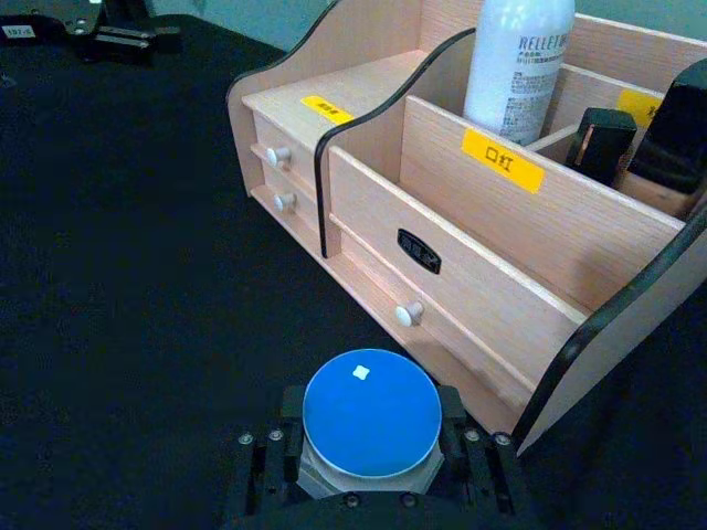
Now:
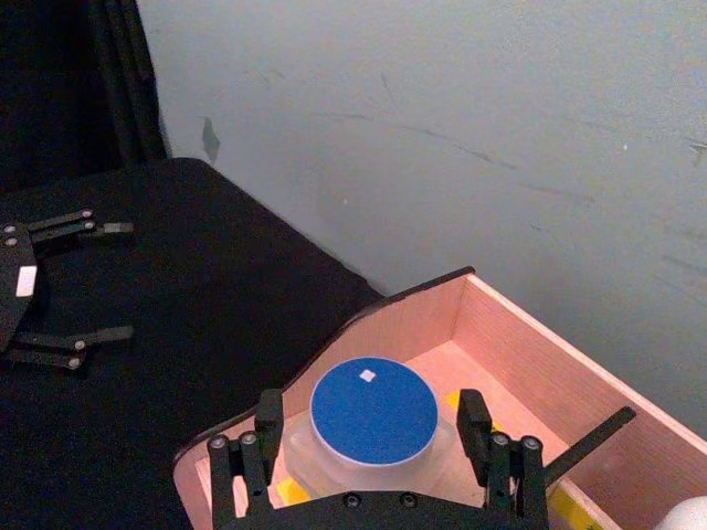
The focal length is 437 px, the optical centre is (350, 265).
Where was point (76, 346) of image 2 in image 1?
[142, 35]
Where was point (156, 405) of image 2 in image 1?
[194, 145]
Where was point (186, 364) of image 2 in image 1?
[211, 125]
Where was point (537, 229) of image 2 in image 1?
out of view
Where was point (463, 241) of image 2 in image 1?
out of view
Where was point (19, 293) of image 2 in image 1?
[92, 1]
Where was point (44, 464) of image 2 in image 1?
[119, 175]
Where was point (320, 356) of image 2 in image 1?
[322, 23]
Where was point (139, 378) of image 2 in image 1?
[176, 134]
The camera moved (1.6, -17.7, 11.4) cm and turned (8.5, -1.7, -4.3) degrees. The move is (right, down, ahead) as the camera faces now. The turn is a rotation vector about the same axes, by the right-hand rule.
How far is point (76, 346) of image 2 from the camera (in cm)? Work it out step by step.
Match in image 1: (142, 35)
Lens distortion: small
With the camera's turn undone = (142, 35) rotated by (-8.5, 1.7, 4.3) degrees = (184, 102)
Parallax in y = 102 - 346 = -244 px
Pixels from centre = 102 - 265 = -163 px
Depth = (focal length * move down - pixels from centre * move ahead) / parallax = (437 * (-17.7) - (-163) * 11.4) / (-244) = (-7734.9 - (-1858.2)) / (-244) = -5876.7 / (-244) = 24.1 cm
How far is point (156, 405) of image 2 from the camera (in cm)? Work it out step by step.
Match in image 1: (194, 145)
Lens distortion: small
With the camera's turn undone = (194, 145) rotated by (-8.5, 1.7, 4.3) degrees = (220, 203)
Parallax in y = 203 - 405 = -202 px
Pixels from centre = 203 - 265 = -62 px
Depth = (focal length * move down - pixels from centre * move ahead) / parallax = (437 * (-17.7) - (-62) * 11.4) / (-202) = (-7734.9 - (-706.8)) / (-202) = -7028.1 / (-202) = 34.8 cm
